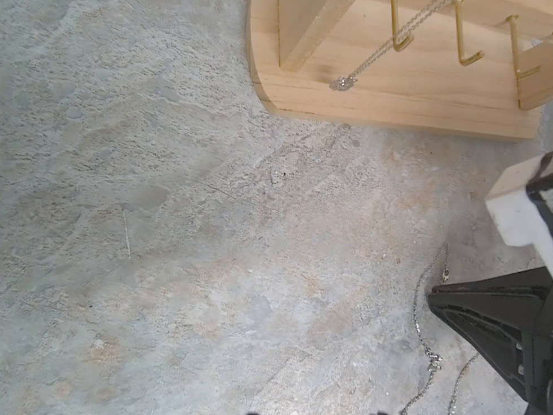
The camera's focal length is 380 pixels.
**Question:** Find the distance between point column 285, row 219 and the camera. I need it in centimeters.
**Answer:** Approximately 22.5 centimeters

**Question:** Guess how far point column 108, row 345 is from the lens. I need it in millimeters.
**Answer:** Approximately 191 millimeters

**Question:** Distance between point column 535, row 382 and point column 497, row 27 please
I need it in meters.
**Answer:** Approximately 0.182 meters

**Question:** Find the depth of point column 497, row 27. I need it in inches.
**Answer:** Approximately 7.9 inches

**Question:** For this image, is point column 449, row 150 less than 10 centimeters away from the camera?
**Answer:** No

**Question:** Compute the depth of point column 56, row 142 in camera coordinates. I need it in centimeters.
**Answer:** Approximately 19.3 centimeters

